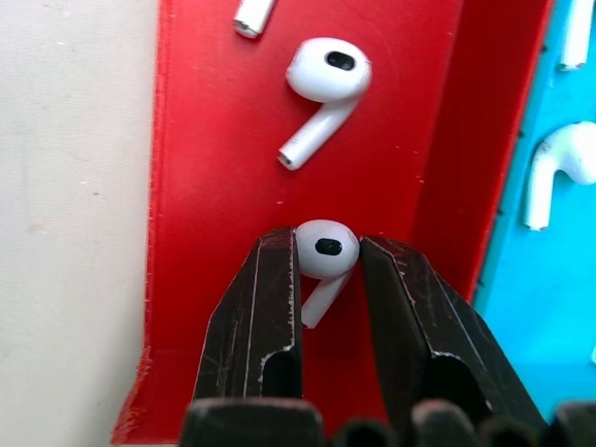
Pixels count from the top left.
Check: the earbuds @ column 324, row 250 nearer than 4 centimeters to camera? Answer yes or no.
no

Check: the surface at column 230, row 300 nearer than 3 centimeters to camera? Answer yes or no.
no

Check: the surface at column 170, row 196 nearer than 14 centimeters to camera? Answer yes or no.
yes

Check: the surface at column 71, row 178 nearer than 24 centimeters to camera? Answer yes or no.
yes

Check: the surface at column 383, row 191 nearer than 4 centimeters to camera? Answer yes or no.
no

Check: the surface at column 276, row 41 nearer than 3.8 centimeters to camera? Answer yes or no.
no

